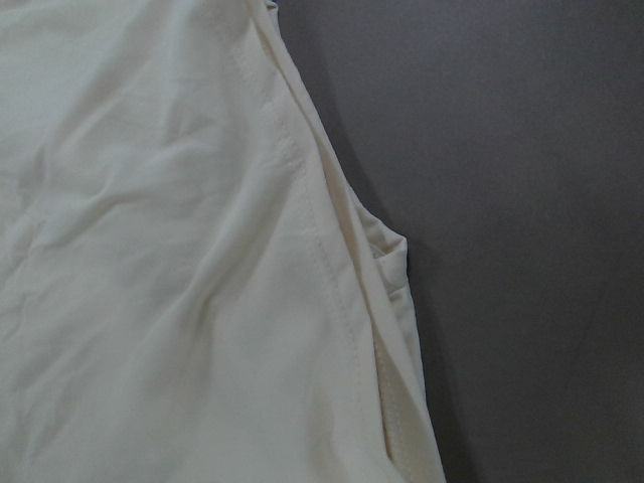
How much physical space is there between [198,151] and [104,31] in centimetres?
10.3

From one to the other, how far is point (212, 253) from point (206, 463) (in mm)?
109

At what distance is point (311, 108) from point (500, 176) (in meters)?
0.099

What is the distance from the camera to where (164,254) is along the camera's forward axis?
0.827 feet

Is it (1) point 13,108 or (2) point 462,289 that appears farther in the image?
(1) point 13,108

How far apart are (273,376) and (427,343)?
7.7cm

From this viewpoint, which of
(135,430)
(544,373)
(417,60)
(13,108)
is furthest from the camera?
(13,108)

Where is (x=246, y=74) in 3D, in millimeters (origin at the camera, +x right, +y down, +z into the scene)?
(-42, -89, 252)

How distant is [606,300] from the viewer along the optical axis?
0.199 metres

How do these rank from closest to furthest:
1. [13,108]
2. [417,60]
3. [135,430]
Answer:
[417,60], [135,430], [13,108]

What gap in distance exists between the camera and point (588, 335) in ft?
0.657

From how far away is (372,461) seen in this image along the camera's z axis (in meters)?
0.208

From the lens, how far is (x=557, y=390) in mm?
202

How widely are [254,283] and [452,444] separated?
0.397ft

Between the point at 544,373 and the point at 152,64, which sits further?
the point at 152,64

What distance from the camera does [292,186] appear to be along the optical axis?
23.7 centimetres

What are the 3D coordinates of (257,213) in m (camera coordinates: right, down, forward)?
(-0.034, -0.013, 0.240)

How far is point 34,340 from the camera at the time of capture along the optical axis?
0.282 m

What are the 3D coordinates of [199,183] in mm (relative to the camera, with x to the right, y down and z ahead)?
(-67, -30, 251)

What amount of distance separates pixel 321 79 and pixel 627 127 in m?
0.145

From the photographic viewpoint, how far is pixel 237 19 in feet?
0.830

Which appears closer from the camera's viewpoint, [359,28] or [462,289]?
[462,289]

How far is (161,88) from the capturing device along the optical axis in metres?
0.260
